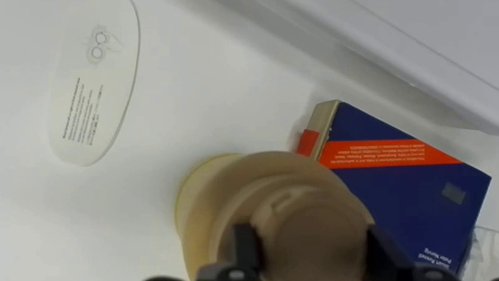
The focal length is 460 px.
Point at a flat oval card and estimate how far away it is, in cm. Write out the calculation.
Position in the image: (95, 77)
Opposite edges: (54, 67), (133, 88)
Span in the image = √((133 - 54)² + (88 - 67)²) = 82 px
Actual span ≈ 6.7 cm
Distance = focal length · actual span / span in the image = 460 · 6.7 / 82 = 37.6 cm
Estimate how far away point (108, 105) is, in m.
0.397
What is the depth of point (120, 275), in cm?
41.4
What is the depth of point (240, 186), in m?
0.197
